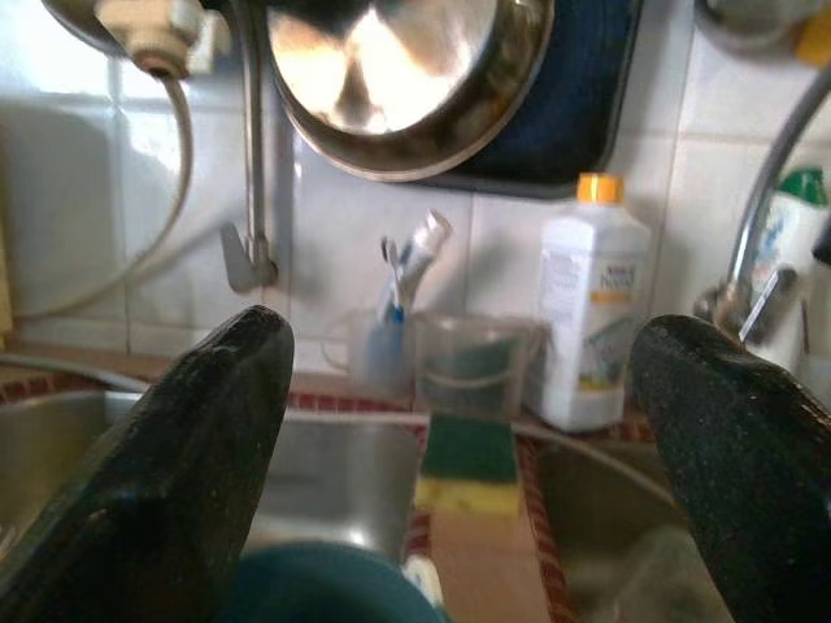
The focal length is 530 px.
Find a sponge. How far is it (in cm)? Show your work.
Pixel: (469, 474)
Endpoints: (422, 461), (517, 470)
Size in the image = √((517 − 422)² + (470 − 461)²) = 95 px
True size ≈ 6.6 cm
Distance from the camera = focal length × true size ÷ size in the image = 530 × 6.6 ÷ 95 = 36.8 cm
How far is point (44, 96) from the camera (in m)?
0.566
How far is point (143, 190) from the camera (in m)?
0.570
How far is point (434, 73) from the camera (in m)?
0.435
